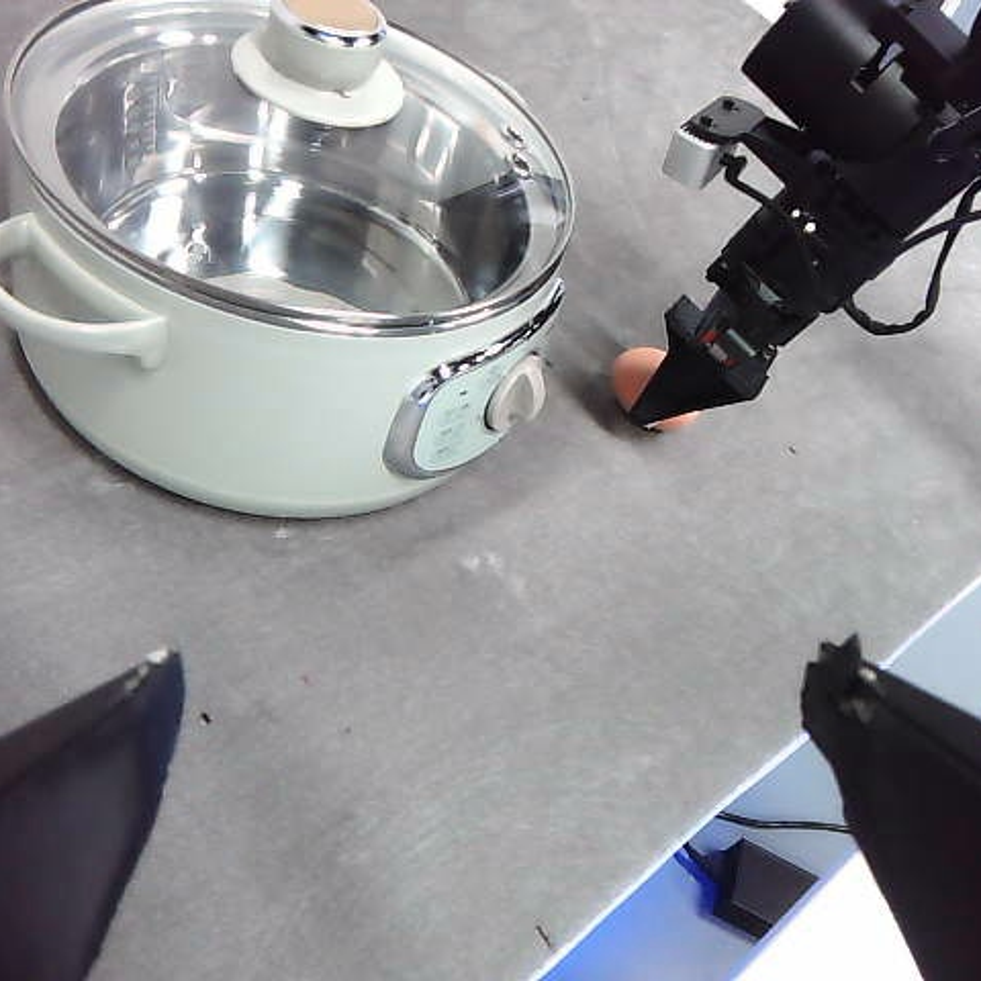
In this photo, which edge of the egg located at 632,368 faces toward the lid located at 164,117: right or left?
Left.

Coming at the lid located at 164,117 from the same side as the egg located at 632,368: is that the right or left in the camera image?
Right.

